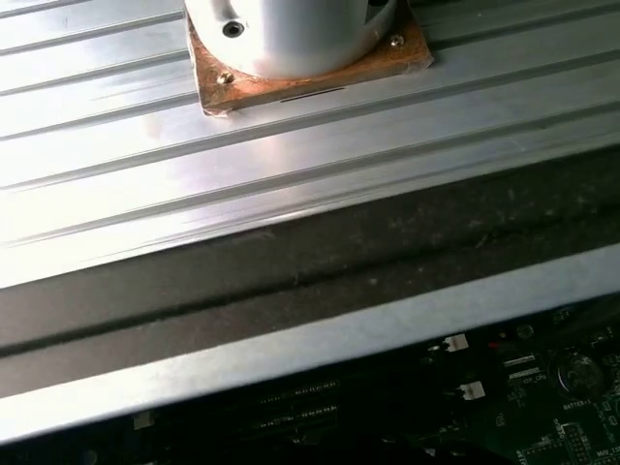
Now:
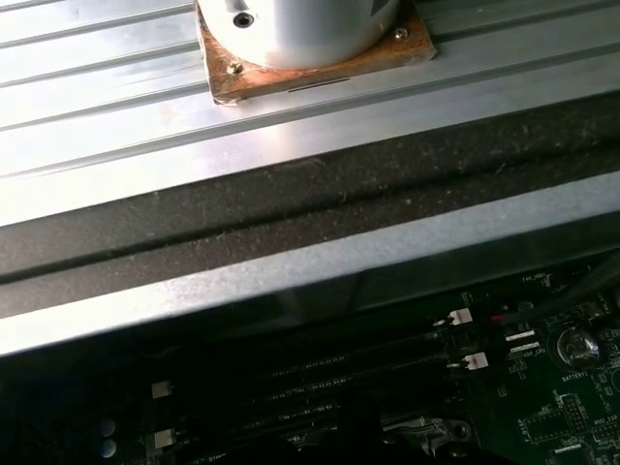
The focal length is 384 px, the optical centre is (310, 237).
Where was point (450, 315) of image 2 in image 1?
[445, 341]
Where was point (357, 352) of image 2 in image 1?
[349, 378]
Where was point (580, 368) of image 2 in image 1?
[583, 396]
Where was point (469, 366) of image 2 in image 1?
[465, 396]
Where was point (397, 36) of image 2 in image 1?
[393, 43]
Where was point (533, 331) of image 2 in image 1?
[533, 356]
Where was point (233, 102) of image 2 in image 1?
[224, 113]
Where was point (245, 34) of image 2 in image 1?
[235, 43]
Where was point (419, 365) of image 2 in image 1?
[413, 392]
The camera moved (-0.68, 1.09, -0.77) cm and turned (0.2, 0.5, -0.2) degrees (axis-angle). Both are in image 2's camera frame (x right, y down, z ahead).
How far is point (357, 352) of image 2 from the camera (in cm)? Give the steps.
In image 1: (349, 378)
Lens distortion: small
Corrected for the turn = (349, 378) rotated by (-0.2, -0.5, 0.2) degrees = (345, 380)
Parallax in y = 380 − 352 = 28 px
Pixels from centre = 380 − 237 = 143 px
Depth = (focal length × move down − pixels from centre × move ahead) ÷ parallax = (384 × 1.09 − 143 × (-0.77)) ÷ 28 = (418.56 − (-110.11)) ÷ 28 = 528.67 ÷ 28 = 18.9 cm
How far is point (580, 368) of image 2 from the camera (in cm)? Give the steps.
In image 1: (583, 396)
Lens distortion: small
Corrected for the turn = (583, 396) rotated by (-0.2, -0.5, 0.2) degrees = (578, 398)
Parallax in y = 398 − 368 = 30 px
Pixels from centre = 398 − 237 = 161 px
Depth = (focal length × move down − pixels from centre × move ahead) ÷ parallax = (384 × 1.09 − 161 × (-0.77)) ÷ 30 = (418.56 − (-123.97)) ÷ 30 = 542.53 ÷ 30 = 18.1 cm
